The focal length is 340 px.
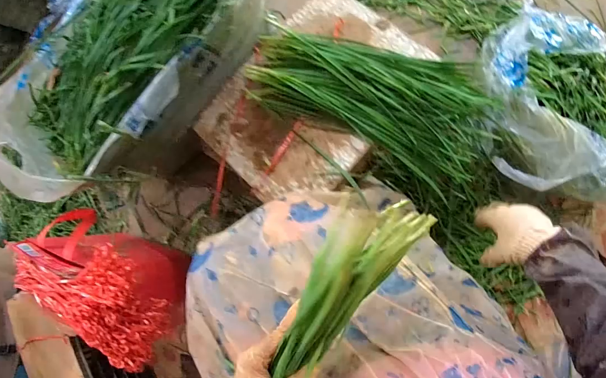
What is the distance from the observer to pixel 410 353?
30.4 cm

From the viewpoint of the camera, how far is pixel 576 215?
750 millimetres

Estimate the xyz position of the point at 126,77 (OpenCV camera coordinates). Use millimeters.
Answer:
(-282, -179, 468)

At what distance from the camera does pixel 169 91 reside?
47.3cm

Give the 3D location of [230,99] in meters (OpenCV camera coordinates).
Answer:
(-0.151, -0.183, 0.675)

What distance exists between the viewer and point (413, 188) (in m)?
0.810

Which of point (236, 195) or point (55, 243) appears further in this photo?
point (236, 195)

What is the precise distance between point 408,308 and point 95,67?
0.631 m

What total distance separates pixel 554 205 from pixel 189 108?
94.5 centimetres

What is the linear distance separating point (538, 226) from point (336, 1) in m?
0.588

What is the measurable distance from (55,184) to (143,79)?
9.37 inches

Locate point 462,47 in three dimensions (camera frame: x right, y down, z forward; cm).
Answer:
(44.8, -42.6, 85.9)

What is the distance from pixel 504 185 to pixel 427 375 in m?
0.676

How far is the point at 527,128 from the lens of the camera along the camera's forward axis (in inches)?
23.43

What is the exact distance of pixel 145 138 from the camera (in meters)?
0.572

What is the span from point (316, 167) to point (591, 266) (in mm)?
473

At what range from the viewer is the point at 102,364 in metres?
0.771

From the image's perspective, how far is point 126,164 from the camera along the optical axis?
1.876 feet

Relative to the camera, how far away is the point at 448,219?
774 mm
